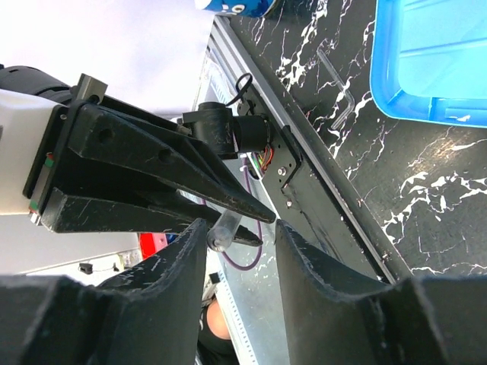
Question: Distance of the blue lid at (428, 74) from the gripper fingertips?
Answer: 241 millimeters

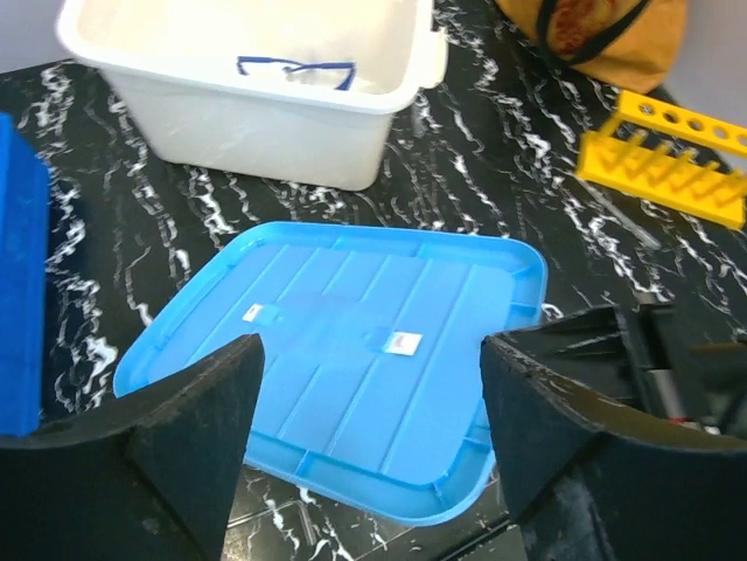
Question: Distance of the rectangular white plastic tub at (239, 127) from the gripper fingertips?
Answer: 391 millimeters

